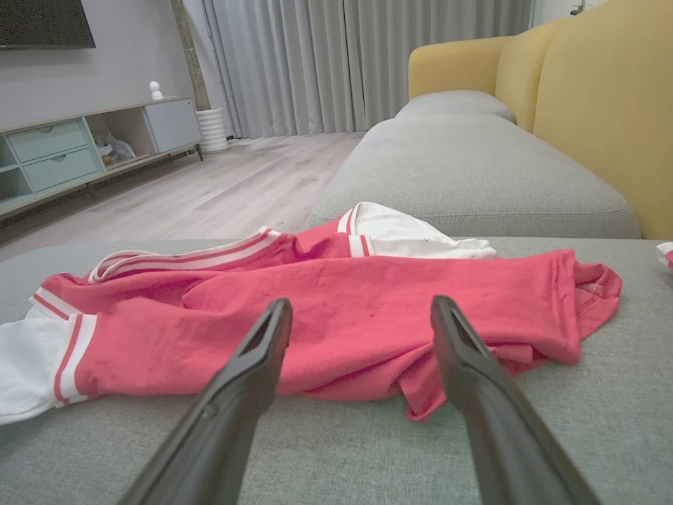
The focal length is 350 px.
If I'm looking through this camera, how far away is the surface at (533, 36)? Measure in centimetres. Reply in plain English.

Relative to the camera, the surface at (533, 36) sits at a depth of 147.2 centimeters.

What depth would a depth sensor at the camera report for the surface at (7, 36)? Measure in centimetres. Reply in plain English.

The surface at (7, 36) sits 184.9 centimeters from the camera.

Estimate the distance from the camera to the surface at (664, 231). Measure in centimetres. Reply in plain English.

The surface at (664, 231) has a depth from the camera of 48.2 centimeters.

